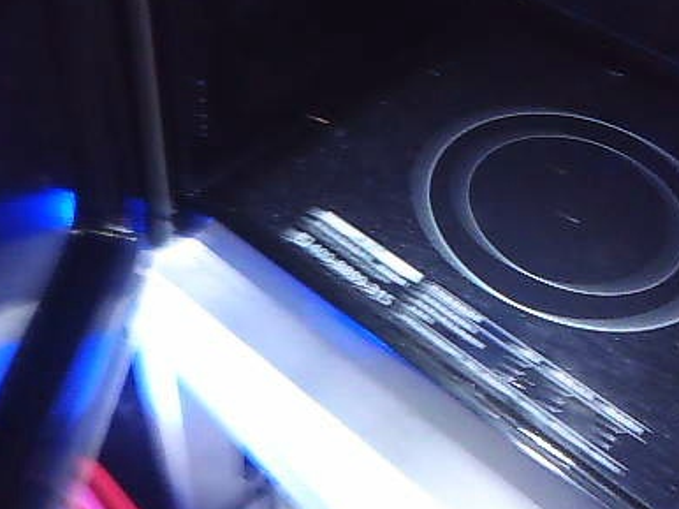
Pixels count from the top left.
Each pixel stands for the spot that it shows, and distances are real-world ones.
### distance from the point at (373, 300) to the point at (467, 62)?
199 millimetres.

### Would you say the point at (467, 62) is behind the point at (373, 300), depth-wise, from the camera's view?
Yes.

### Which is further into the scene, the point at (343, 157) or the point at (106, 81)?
The point at (343, 157).

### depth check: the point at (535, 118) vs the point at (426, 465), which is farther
The point at (535, 118).

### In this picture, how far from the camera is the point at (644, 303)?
379 millimetres.

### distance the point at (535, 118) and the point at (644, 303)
137 millimetres.

